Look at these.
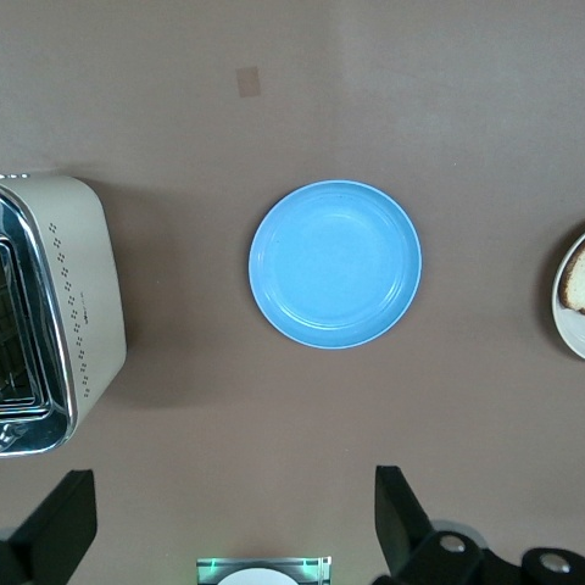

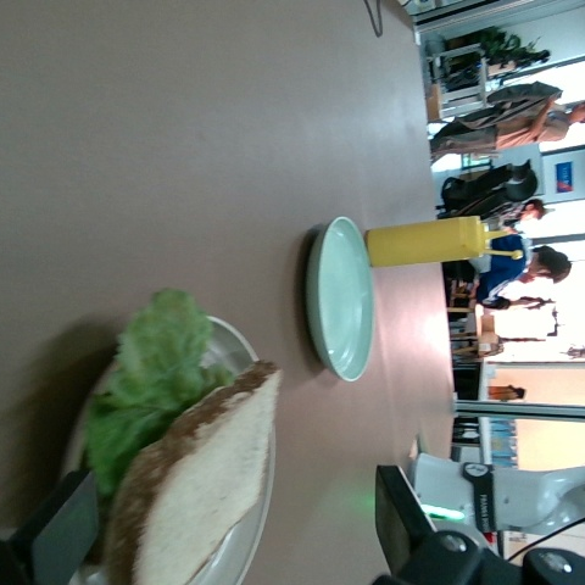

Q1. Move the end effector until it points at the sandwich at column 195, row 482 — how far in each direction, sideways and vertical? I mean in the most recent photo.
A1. 3 cm left and 4 cm down

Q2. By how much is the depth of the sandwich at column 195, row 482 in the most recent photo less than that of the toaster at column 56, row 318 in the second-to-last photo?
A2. 16 cm

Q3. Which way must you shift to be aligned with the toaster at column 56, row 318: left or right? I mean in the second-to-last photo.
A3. left

